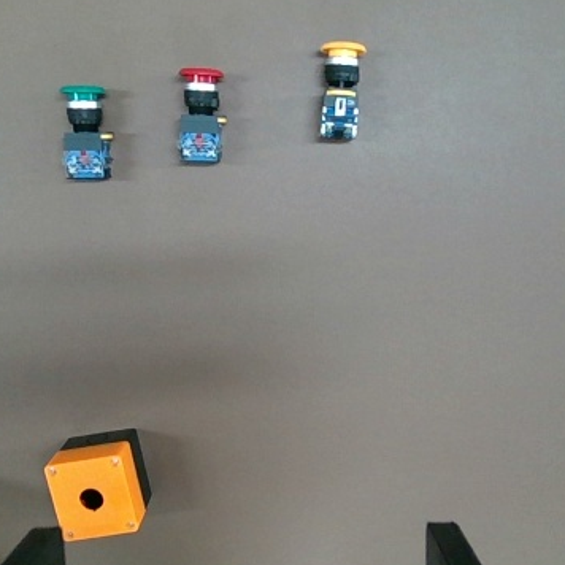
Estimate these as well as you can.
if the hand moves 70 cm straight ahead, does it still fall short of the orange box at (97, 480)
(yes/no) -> no
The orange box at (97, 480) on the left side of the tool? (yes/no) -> yes
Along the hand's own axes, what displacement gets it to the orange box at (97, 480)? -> 15.6 cm left, 13.7 cm down and 37.9 cm forward
